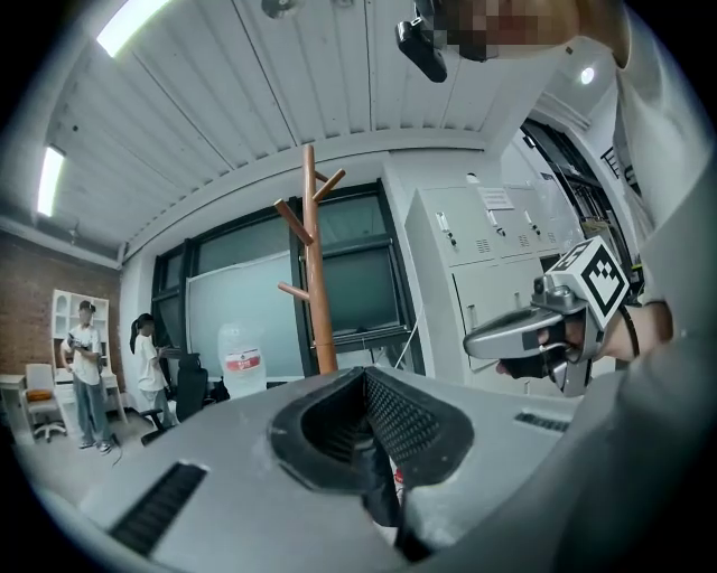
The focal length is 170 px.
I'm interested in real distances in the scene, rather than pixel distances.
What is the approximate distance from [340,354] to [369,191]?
1691 mm

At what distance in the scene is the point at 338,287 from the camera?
1.574 meters

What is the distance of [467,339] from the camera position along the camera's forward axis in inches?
6.71

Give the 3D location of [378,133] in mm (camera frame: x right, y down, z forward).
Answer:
(174, -1478, 1322)

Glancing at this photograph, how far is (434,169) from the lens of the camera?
1367 mm

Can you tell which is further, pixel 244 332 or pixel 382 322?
pixel 382 322

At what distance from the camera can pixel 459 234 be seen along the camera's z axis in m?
0.725

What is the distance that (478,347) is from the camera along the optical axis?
157 millimetres

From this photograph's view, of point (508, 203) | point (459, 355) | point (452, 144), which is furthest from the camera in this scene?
point (452, 144)

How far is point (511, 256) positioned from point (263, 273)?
1990 mm

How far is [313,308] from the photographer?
0.293 meters

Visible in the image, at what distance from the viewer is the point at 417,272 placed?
1.113 m

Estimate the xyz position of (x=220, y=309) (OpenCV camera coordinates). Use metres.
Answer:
(-1.577, 0.276, 1.582)

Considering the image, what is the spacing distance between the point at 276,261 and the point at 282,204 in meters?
1.561

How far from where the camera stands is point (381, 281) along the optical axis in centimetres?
156.6

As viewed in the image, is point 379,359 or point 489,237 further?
point 379,359

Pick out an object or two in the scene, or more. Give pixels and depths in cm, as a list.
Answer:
- stand [314,280]: 30.0 cm

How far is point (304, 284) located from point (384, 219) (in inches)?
39.95
